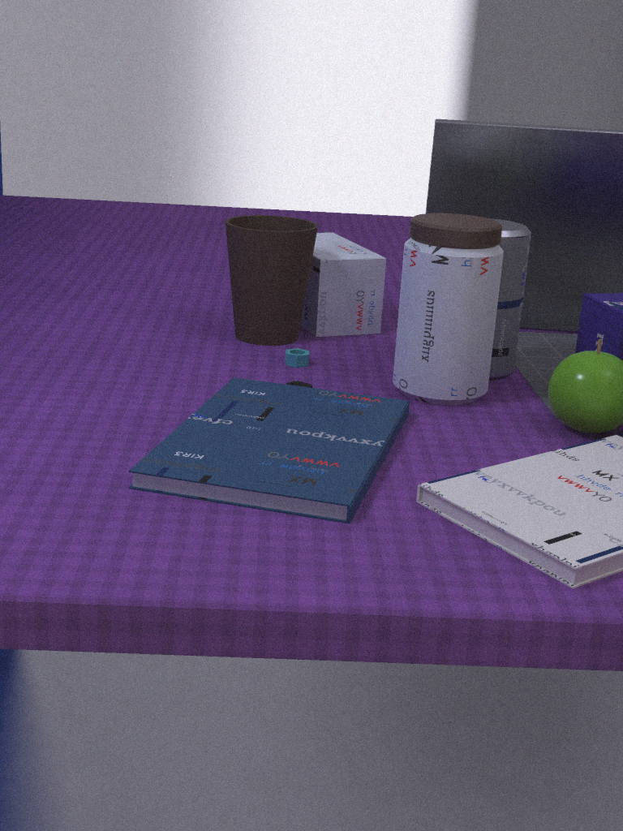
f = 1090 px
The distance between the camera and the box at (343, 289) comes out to ninety-seven centimetres.
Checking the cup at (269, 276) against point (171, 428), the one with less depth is point (171, 428).
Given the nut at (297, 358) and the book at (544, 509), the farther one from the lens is the nut.
